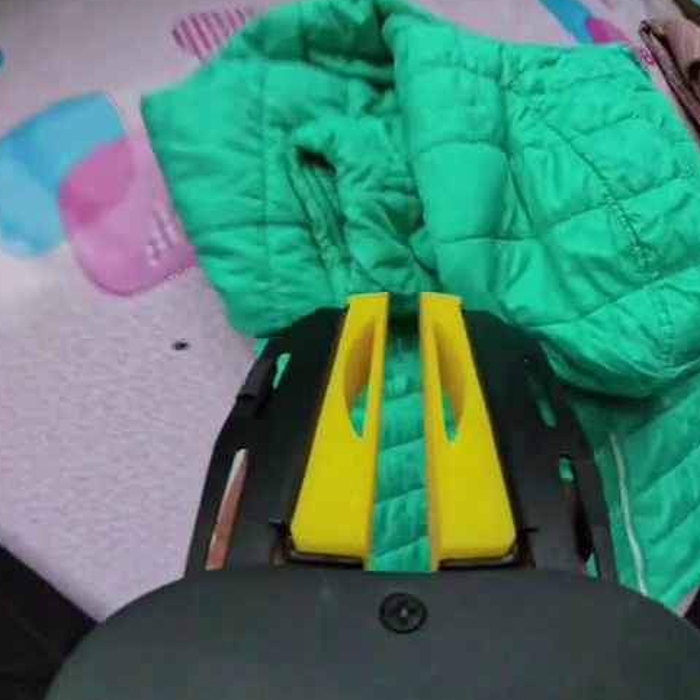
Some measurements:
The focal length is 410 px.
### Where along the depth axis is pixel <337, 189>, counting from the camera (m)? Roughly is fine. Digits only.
0.20

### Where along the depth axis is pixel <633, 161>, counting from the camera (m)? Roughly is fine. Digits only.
0.18

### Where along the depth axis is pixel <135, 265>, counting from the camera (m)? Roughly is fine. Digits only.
0.23

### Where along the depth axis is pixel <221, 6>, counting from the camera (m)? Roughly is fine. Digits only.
0.25

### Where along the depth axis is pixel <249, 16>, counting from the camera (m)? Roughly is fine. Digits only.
0.26

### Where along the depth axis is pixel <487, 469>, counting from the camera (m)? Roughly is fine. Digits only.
0.07

